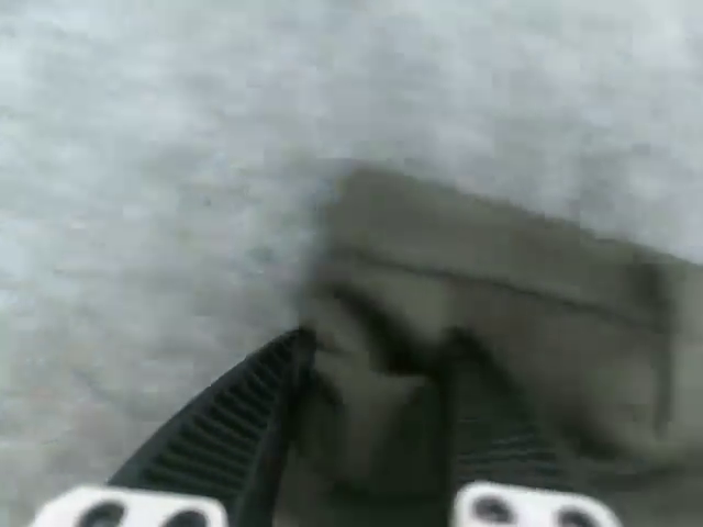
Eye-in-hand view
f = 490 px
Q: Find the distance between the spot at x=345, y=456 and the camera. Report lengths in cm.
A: 11.4 centimeters
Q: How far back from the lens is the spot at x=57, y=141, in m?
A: 0.100 meters
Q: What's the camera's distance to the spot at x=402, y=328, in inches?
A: 4.5 inches
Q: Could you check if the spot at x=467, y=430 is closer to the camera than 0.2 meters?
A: yes
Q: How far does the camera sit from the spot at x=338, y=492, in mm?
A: 114 millimeters
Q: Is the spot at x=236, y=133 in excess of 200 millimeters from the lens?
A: no
